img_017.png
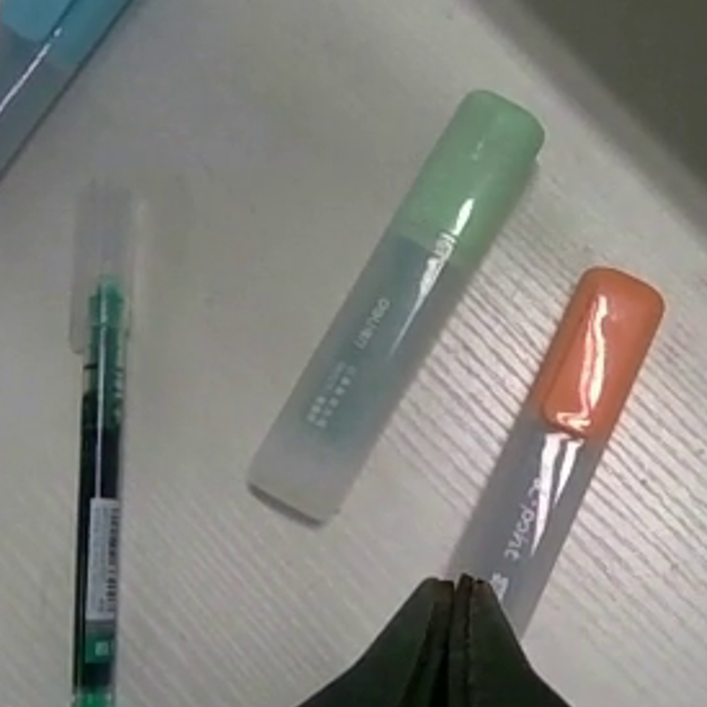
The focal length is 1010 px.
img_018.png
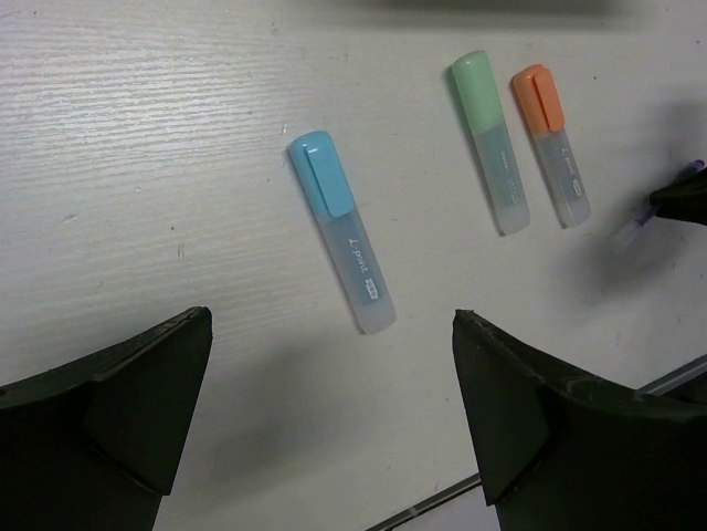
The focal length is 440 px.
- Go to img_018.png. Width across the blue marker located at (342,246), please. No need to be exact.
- approx. 2 cm
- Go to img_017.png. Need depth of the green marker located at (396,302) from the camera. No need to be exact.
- approx. 25 cm
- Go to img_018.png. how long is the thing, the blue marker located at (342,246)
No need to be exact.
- approx. 12 cm
